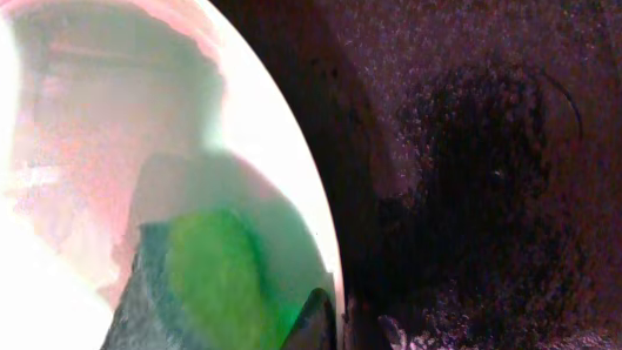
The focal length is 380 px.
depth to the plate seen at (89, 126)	0.120 metres
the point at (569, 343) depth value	0.083 metres
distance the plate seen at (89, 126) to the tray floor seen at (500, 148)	0.116 metres
